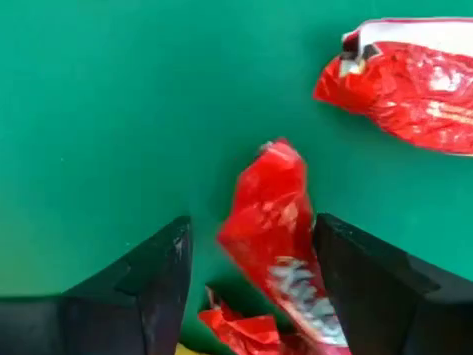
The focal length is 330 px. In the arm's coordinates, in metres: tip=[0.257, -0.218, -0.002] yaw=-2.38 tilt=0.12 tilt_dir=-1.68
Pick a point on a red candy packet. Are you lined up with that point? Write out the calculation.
Red candy packet: pixel (279, 240)
Where the gripper would land: (251, 233)
Gap right in the picture ≈ 0.006 m
Gap up in the picture ≈ 0.003 m
Picture right, in the arm's axes = (cos(yaw), sin(yaw)) = (cos(-2.38), sin(-2.38)) = (-0.724, -0.690)
Picture up, in the arm's axes = (-sin(yaw), cos(yaw)) = (0.690, -0.724)
Move = gap right × picture right + gap up × picture up = 0.006 × (-0.724, -0.690) + 0.003 × (0.690, -0.724) = (-0.002, -0.006) m
Target = tip + move = (0.257, -0.218) + (-0.002, -0.006) = (0.255, -0.224) m
Distance to move = √((-0.002)² + (-0.006)²) = 0.006 m
Lined up (within 0.02 m)? 0.006 < 0.02, so yes
